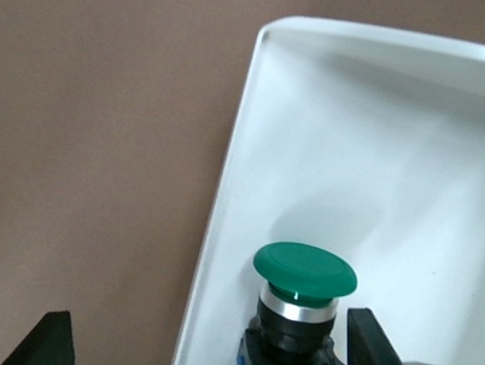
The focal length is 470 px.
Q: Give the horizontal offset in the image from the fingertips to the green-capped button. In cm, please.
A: right: 3.5
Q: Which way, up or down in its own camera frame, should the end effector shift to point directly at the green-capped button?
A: up
